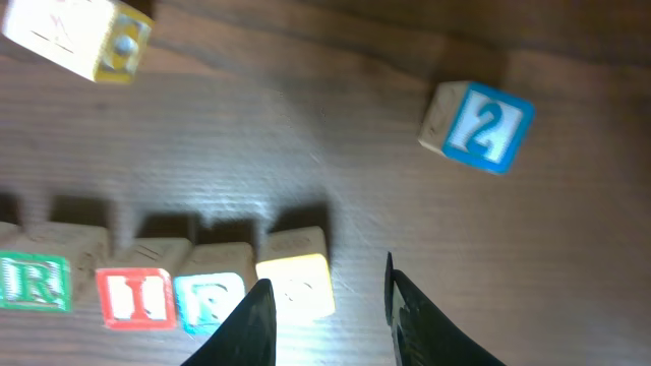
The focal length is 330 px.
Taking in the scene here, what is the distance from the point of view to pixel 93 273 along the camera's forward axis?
154 millimetres

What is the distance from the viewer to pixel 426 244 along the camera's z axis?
175 millimetres

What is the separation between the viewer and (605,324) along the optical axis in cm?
19.4

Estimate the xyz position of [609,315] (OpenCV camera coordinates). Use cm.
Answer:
(16.9, 7.9, 19.2)

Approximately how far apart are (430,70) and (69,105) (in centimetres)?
16.5

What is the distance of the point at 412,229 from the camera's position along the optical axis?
0.172 meters

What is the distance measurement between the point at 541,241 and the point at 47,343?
0.276 meters

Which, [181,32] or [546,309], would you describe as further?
[546,309]

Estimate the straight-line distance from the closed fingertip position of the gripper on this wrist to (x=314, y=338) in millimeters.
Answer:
107

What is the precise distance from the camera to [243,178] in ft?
0.527

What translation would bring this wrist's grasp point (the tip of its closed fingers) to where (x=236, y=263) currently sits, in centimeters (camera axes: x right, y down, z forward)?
(-3.8, 0.2, 5.3)

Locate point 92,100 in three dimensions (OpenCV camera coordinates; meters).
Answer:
(-0.104, -0.037, 0.148)

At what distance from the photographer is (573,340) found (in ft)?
0.643

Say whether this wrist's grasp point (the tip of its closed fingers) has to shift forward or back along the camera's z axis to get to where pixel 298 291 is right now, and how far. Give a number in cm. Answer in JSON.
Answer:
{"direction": "forward", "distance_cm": 5.0}

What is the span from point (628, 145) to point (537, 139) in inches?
1.88

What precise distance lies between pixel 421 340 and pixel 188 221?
13.4cm

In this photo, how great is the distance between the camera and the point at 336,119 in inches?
6.11

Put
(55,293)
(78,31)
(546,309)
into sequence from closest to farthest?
(78,31) → (55,293) → (546,309)

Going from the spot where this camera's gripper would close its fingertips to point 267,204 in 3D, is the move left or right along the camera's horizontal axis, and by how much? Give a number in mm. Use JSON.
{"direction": "left", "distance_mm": 27}

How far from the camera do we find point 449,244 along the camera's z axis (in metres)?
0.175

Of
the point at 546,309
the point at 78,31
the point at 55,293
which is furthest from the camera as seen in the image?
the point at 546,309

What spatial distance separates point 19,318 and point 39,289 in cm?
6.2

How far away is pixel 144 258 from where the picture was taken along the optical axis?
0.482 feet

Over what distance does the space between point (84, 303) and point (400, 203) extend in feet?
0.576

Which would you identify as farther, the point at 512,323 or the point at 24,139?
the point at 512,323

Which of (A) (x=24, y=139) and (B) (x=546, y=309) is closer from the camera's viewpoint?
(A) (x=24, y=139)

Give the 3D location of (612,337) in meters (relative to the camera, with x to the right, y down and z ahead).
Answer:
(0.174, 0.093, 0.196)
